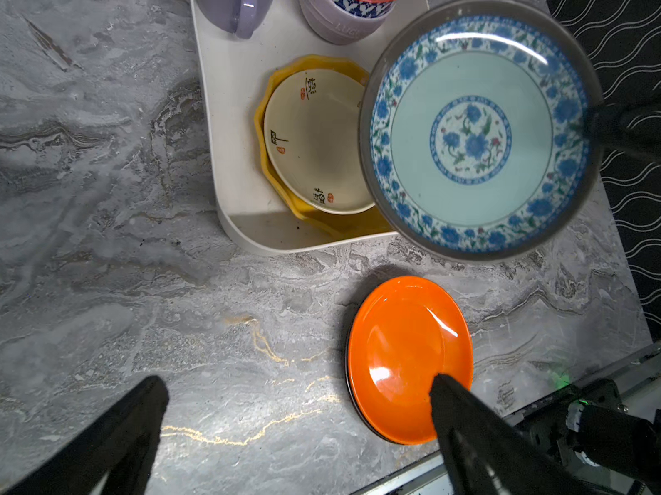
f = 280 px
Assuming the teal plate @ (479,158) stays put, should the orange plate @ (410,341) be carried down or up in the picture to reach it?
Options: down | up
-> up
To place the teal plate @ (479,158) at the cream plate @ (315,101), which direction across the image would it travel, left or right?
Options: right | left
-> left
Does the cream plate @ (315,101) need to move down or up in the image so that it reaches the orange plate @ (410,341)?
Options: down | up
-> down
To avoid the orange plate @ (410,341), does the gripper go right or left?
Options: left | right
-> left
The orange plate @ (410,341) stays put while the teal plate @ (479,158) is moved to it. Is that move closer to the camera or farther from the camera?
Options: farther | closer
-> farther
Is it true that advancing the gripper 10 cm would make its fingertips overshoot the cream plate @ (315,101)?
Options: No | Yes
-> No
